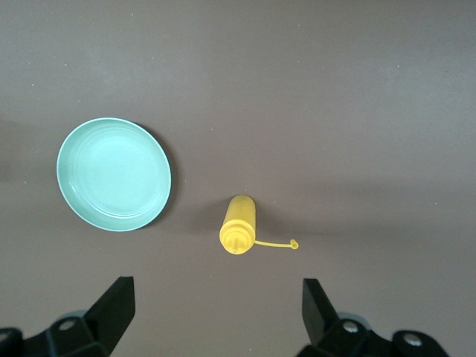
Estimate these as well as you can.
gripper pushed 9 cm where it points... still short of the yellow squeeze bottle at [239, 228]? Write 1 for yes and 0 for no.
1
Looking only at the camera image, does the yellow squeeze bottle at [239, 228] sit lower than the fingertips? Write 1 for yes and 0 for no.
0
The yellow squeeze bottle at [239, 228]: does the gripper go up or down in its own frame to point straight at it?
down
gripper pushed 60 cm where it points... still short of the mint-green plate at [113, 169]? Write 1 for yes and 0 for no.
0
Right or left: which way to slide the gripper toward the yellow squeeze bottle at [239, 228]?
right
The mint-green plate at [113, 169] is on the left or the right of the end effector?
left
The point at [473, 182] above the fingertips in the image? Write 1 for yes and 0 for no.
1
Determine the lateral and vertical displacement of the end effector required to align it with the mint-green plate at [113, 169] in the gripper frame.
left 20.9 cm, up 3.8 cm
